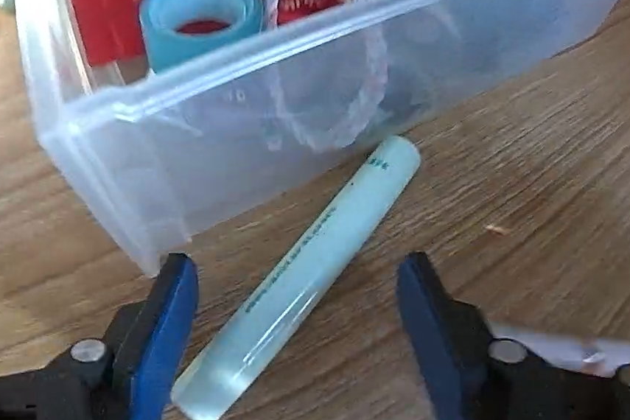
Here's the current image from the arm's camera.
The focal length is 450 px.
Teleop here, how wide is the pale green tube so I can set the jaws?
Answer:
Maybe 1.6 cm.
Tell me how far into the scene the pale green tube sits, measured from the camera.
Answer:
I'd say 13.7 cm.
